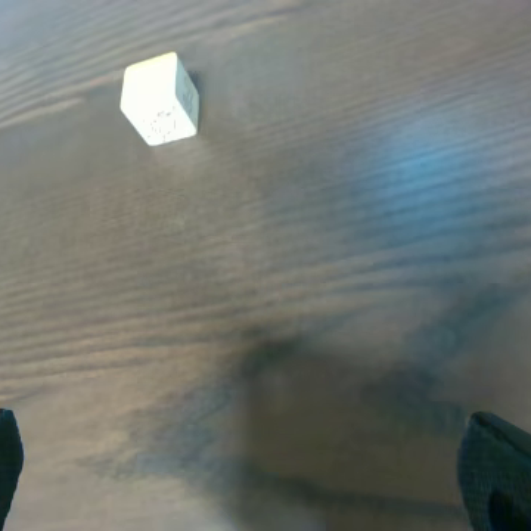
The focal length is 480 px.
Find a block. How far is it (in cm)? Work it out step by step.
Position in the image: (161, 95)
Edge pixels: (146, 60), (172, 140)
Size in pixels = sqrt((172 - 146)^2 + (140 - 60)^2) = 84 px
Physical size: about 4.2 cm
Distance = focal length * physical size / size in pixels = 480 * 4.2 / 84 = 24.0 cm
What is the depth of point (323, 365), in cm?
18.3
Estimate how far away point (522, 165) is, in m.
0.19
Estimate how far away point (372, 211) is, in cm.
20.2
